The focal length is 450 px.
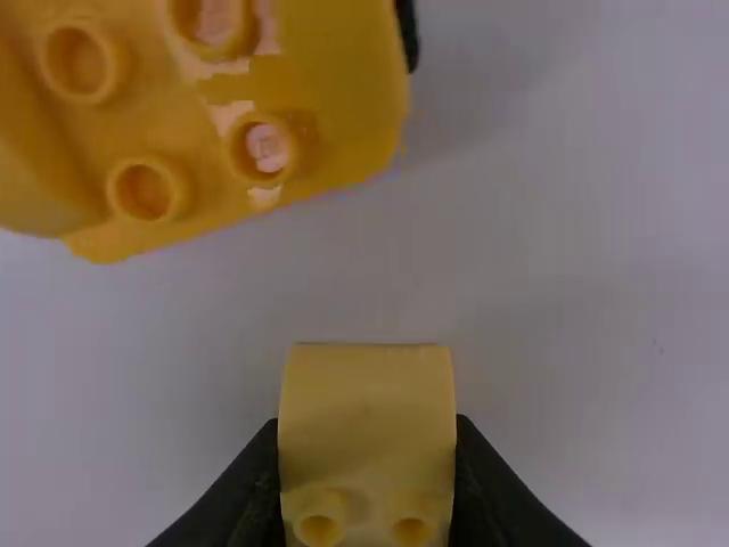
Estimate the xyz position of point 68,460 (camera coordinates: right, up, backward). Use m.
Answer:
(-0.069, -0.042, -0.102)

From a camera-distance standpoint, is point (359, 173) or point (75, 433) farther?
point (75, 433)

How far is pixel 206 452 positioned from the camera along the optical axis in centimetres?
10.1

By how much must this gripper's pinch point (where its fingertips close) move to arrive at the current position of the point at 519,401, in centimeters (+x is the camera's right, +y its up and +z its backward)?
(3.2, 0.9, 0.0)

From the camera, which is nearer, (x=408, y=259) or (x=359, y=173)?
(x=359, y=173)

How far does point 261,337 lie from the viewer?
3.54 inches

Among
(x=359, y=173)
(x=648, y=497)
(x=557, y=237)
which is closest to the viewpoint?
(x=359, y=173)

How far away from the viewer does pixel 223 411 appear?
0.097 m

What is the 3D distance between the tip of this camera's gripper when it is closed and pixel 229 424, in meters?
0.031

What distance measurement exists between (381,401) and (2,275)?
3.02 inches

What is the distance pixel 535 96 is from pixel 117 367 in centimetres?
9.6

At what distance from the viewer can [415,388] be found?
0.082 m

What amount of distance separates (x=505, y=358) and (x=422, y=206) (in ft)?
0.119

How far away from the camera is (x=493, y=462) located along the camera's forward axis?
0.071 m

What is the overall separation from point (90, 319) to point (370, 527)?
6.8 centimetres

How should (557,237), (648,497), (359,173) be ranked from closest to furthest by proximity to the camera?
(359,173) → (557,237) → (648,497)

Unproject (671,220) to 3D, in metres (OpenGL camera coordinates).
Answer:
(0.056, 0.011, -0.081)

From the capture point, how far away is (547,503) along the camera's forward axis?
0.106m

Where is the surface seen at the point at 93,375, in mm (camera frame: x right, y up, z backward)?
(-58, -20, -94)

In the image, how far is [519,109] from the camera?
74 mm

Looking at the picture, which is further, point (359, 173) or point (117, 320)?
point (117, 320)

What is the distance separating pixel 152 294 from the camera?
8.7 cm

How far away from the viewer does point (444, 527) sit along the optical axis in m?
0.080

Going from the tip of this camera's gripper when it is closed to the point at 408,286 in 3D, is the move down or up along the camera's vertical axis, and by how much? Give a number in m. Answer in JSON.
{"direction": "up", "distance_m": 0.033}

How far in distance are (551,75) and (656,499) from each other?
0.100 meters

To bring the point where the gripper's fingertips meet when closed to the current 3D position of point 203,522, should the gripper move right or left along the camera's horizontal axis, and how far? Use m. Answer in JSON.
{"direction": "left", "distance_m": 0.021}

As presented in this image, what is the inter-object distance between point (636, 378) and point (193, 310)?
0.092 metres
